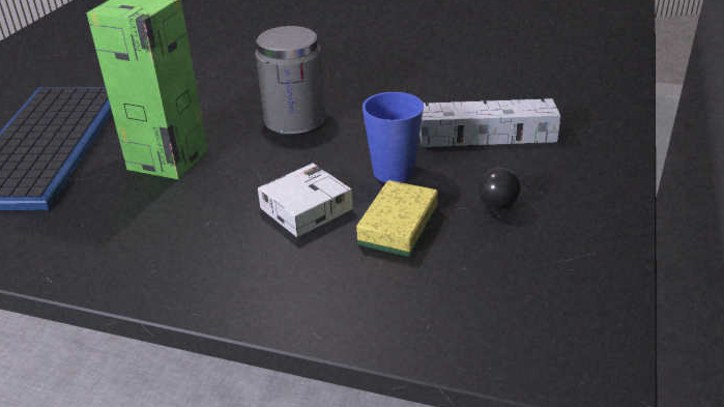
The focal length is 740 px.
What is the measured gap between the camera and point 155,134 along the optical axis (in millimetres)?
905

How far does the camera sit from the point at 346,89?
112.5 centimetres

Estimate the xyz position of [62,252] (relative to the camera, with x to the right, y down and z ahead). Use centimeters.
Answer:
(-33.0, 5.4, 82.6)

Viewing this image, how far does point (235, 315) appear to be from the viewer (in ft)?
2.41

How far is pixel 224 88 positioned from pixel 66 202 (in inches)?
12.92

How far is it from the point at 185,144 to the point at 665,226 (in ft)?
3.45

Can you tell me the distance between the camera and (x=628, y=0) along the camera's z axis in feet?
4.57

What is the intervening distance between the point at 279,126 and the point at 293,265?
277 mm

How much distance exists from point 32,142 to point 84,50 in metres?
0.34

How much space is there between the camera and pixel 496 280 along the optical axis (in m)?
0.76

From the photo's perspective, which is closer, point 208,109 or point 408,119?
point 408,119

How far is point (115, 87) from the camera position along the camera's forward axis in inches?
34.86

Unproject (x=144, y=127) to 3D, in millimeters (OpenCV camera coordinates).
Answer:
(-264, -92, 906)

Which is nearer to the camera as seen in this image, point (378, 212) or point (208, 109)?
point (378, 212)

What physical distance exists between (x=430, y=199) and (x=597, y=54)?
534 mm

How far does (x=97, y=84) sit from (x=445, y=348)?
0.76 m

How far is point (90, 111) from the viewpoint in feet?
3.48

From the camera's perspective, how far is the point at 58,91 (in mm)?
1112

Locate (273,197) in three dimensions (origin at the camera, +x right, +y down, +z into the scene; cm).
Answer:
(-10.0, -0.7, 84.4)

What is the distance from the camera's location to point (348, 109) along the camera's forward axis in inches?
42.27
